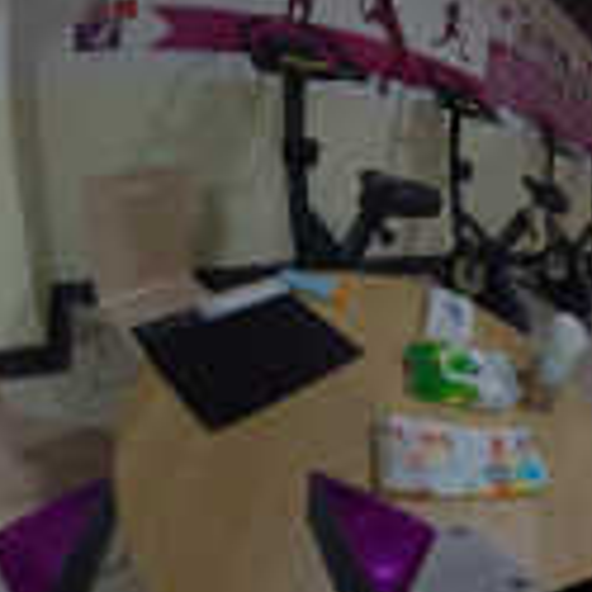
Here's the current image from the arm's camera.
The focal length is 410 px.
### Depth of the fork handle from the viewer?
I can't answer that: there isn't a fork handle in the photo.

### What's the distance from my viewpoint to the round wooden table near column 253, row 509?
0.43 m.

